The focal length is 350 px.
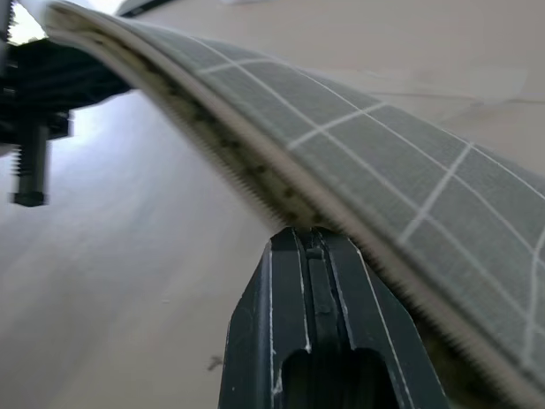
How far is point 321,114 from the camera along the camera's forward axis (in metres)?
0.106

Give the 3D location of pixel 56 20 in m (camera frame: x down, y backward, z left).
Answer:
(-0.066, -0.123, 0.078)

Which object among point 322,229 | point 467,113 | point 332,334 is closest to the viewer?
point 332,334

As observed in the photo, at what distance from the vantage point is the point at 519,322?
2.99 inches

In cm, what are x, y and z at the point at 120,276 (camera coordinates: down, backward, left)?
(4.7, -22.3, 9.8)

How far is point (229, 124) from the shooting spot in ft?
0.313

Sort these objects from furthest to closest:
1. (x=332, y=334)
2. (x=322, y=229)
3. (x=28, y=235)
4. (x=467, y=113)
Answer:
(x=28, y=235)
(x=467, y=113)
(x=322, y=229)
(x=332, y=334)

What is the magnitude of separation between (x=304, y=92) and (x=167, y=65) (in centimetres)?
4.5

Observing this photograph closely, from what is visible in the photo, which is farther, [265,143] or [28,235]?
[28,235]

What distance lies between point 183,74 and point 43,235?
0.249 metres

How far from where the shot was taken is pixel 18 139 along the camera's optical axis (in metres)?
0.176

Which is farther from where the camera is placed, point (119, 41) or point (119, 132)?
point (119, 132)

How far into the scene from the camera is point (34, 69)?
16.3 centimetres

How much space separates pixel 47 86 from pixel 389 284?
0.181 metres

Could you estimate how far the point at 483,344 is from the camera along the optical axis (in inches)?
2.91

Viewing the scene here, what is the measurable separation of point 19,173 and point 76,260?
0.096 metres

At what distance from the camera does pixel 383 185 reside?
94 millimetres

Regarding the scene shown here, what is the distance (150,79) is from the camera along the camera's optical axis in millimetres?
114

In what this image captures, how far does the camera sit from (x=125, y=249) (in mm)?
236

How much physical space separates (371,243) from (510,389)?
1.57 inches

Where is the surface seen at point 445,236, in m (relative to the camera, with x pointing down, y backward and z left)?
(0.008, -0.085, -0.042)

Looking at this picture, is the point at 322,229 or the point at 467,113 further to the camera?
the point at 467,113

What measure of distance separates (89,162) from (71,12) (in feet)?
0.764
